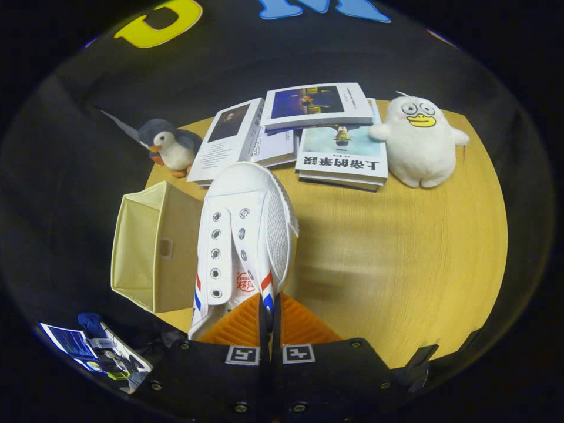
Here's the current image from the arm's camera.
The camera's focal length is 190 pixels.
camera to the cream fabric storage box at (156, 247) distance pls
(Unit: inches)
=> 10.7 in.
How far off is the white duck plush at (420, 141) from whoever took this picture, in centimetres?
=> 23.4 cm.
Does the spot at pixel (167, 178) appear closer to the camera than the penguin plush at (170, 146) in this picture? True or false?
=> False.
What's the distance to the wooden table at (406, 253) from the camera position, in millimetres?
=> 307 mm.
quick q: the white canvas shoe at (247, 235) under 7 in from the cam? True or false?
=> True.
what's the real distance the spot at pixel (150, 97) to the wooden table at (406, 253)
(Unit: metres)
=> 1.076 m.
